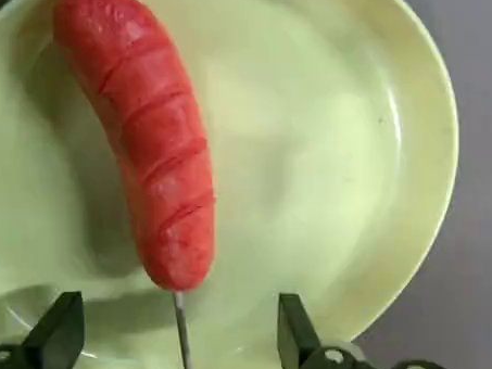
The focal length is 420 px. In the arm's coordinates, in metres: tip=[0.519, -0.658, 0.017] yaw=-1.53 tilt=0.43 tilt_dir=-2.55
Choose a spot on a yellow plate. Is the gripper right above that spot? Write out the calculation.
Yellow plate: at (311, 144)
Spot straight below the gripper: (182, 309)
Error right in the picture ≈ 0.055 m
Error up in the picture ≈ 0.052 m
Picture right, in the arm's axes = (cos(yaw), sin(yaw)) = (cos(-1.53), sin(-1.53)) = (0.041, -0.999)
Picture up, in the arm's axes = (-sin(yaw), cos(yaw)) = (0.999, 0.041)
Move = error right · picture right + error up · picture up = 0.055 · (0.041, -0.999) + 0.052 · (0.999, 0.041) = (0.054, -0.053) m
Target = tip + move = (0.519, -0.658) + (0.054, -0.053) = (0.573, -0.711) m
Distance to move = √(0.054² + (-0.053)²) = 0.076 m
Lined up (within 0.02 m)? 0.076 ≥ 0.02, so no
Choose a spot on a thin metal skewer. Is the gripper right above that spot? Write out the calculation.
Thin metal skewer: at (184, 352)
Spot straight below the gripper: (182, 309)
Error right in the picture ≈ -0.001 m
Error up in the picture ≈ -0.020 m
Picture right, in the arm's axes = (cos(yaw), sin(yaw)) = (cos(-1.53), sin(-1.53)) = (0.041, -0.999)
Picture up, in the arm's axes = (-sin(yaw), cos(yaw)) = (0.999, 0.041)
Move = error right · picture right + error up · picture up = -0.001 · (0.041, -0.999) + (-0.020) · (0.999, 0.041) = (-0.020, 0.000) m
Target = tip + move = (0.519, -0.658) + (-0.020, 0.000) = (0.499, -0.658) m
Distance to move = √((-0.020)² + 0.000²) = 0.02000 m
Lined up (within 0.02 m)? 0.02000 ≥ 0.02, so no
